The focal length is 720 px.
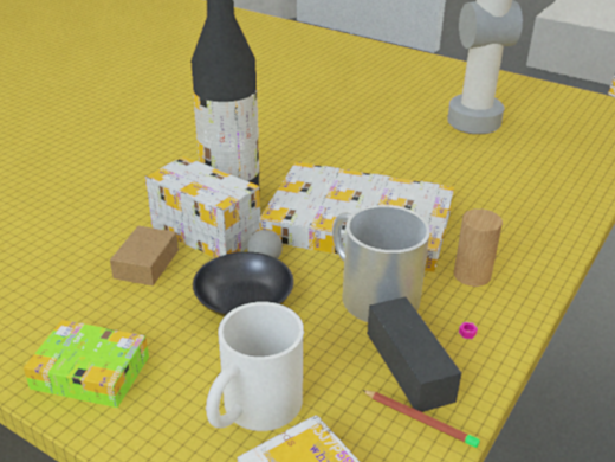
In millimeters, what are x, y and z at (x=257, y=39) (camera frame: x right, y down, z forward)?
(-99, -377, 1432)

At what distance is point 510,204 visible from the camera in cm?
94.4

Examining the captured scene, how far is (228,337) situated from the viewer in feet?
2.082

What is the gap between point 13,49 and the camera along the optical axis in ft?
4.497

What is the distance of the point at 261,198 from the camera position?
0.948 meters

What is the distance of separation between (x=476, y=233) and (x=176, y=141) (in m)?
0.506

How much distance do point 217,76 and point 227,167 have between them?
0.386 ft

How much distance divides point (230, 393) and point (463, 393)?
0.219 m

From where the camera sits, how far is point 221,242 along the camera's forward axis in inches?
32.12

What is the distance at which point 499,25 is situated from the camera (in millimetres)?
1020

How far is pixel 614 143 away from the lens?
108.9 cm

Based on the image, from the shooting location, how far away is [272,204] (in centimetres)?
88.0

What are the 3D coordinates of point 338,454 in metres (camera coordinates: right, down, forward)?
(0.025, 0.181, 0.578)

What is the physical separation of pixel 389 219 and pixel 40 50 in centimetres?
90.1

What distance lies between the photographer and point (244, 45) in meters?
0.825

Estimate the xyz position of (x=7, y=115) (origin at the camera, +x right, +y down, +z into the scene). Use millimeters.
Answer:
(-470, -181, 1139)
